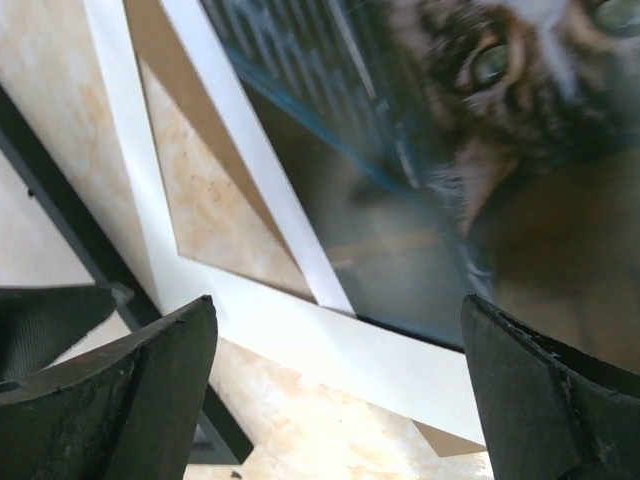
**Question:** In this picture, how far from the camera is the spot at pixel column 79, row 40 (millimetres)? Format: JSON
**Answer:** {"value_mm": 208}

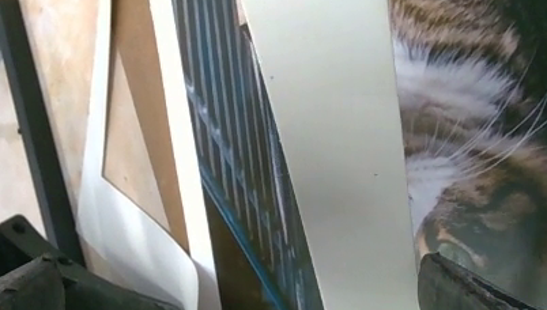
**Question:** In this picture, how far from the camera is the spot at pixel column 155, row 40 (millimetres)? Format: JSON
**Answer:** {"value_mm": 296}

